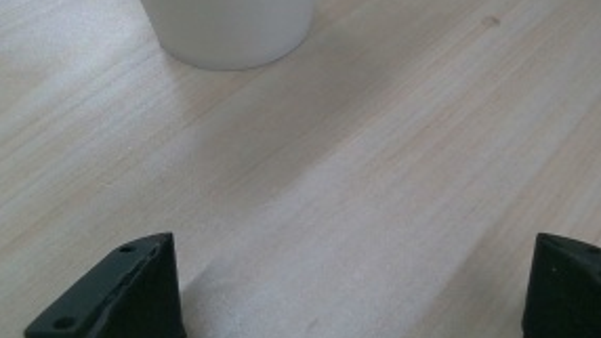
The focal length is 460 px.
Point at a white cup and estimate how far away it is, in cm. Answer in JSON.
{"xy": [230, 24], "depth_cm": 12.9}
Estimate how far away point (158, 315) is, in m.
0.080
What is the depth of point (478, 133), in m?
0.131
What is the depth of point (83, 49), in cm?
14.9
